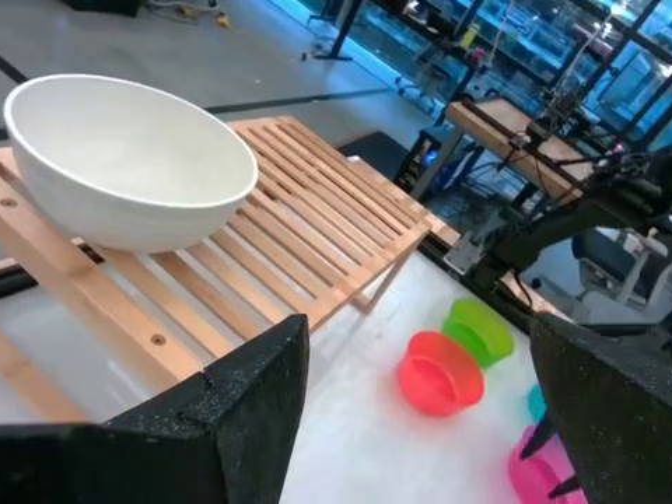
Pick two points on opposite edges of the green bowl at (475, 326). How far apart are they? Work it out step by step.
Real span: about 11.6 cm
Opposite edges: (452, 307), (507, 356)
Span in the image = sqrt((507 - 452)^2 + (356 - 307)^2) = 74 px
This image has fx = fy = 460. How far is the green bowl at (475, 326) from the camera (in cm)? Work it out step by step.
Distance = focal length * real span / span in the image = 460 * 11.6 / 74 = 72.1 cm
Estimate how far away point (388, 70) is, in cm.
498.4
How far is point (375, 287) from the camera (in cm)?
73.0
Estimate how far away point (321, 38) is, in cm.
508.3
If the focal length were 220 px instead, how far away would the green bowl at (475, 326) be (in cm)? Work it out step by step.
Distance = focal length * real span / span in the image = 220 * 11.6 / 74 = 34.5 cm
